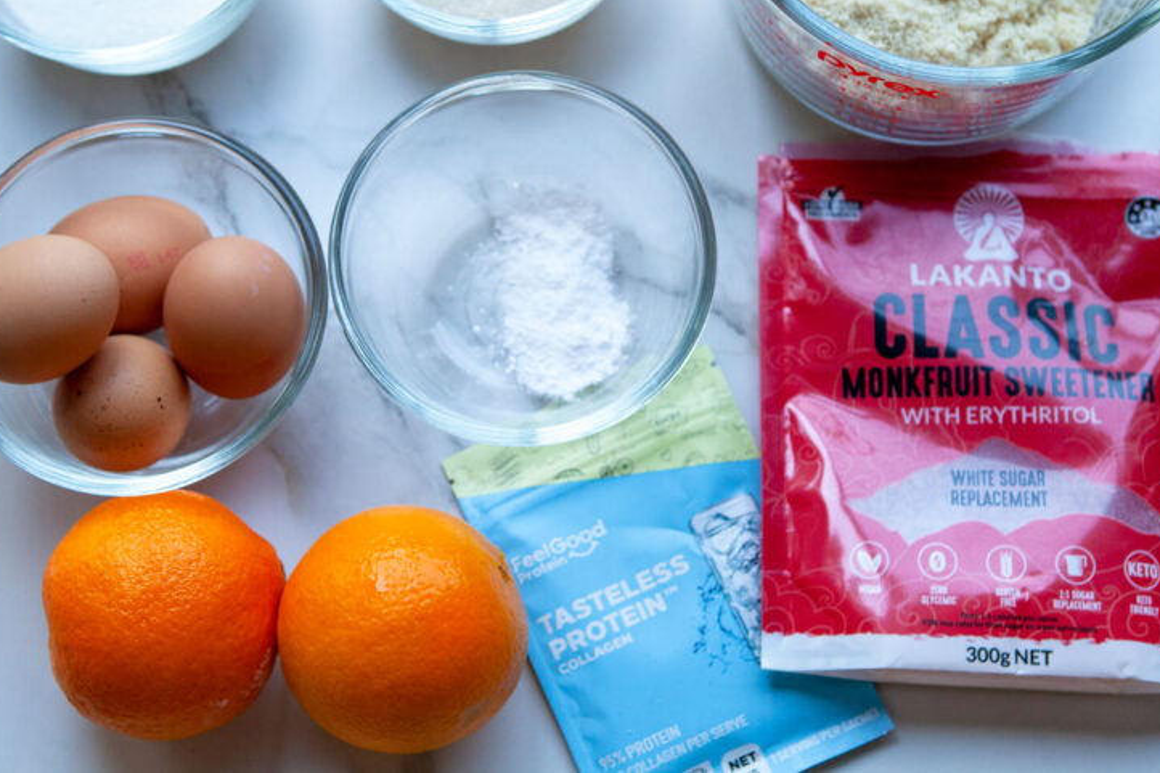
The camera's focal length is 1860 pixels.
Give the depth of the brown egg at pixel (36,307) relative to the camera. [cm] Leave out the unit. 55.0
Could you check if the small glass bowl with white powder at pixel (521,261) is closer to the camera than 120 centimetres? Yes.
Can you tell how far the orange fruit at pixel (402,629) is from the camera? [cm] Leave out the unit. 55.9
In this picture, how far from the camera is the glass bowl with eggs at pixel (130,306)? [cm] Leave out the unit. 59.3
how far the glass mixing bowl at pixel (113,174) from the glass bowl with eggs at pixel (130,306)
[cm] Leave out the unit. 6.6
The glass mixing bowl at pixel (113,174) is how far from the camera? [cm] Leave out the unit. 64.0
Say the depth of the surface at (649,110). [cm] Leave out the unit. 64.8
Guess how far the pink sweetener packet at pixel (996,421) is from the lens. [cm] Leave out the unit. 62.2
